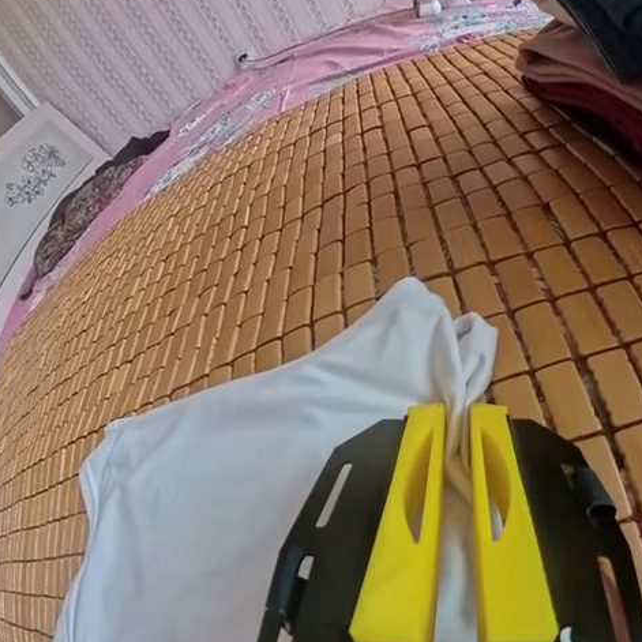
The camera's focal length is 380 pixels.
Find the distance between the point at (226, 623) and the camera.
Close to 15.7 cm.
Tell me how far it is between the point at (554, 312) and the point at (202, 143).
About 88.0 cm.
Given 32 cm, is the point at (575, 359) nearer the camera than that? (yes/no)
yes
